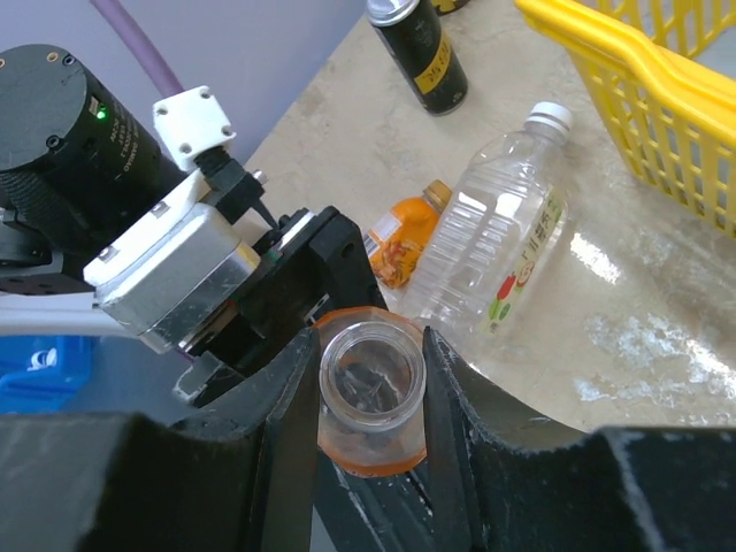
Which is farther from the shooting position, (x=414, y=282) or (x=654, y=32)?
(x=414, y=282)

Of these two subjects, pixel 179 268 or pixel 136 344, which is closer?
pixel 179 268

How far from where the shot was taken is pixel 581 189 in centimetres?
42.0

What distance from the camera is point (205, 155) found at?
139 mm

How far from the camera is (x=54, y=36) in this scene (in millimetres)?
484

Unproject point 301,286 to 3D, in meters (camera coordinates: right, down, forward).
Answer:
(-0.035, 0.002, 0.209)

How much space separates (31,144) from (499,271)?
0.309 meters

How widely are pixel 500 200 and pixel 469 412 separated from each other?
32.0cm

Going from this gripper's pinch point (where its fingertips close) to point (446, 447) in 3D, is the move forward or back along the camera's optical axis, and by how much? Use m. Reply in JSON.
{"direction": "back", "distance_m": 0.056}

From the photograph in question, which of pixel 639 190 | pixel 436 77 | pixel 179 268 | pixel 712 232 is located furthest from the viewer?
pixel 436 77

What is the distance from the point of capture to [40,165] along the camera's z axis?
157mm

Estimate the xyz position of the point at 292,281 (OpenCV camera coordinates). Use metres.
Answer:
(-0.037, -0.001, 0.201)

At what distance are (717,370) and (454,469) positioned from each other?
35.0 centimetres

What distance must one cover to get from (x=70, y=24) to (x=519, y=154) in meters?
0.495

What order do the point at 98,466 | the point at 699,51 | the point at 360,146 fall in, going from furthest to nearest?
the point at 360,146
the point at 699,51
the point at 98,466

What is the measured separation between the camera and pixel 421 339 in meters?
0.147

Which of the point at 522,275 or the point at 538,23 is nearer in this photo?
the point at 538,23

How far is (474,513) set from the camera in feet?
0.228

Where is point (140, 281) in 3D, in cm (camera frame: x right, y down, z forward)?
(-6.4, -0.1, 12.2)

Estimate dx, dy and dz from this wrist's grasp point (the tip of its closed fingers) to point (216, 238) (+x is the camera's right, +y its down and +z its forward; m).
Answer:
(-0.045, -0.031, -0.018)

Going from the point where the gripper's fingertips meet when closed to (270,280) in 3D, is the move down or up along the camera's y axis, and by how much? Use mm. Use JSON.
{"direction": "up", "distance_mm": 19}

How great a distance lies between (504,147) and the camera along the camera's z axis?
395mm

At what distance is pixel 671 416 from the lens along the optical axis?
13.57 inches

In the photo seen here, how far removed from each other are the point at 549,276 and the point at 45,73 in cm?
38.5

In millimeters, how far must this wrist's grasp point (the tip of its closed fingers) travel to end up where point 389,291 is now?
352

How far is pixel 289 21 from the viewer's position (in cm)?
60.4

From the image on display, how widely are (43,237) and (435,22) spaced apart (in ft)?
1.212
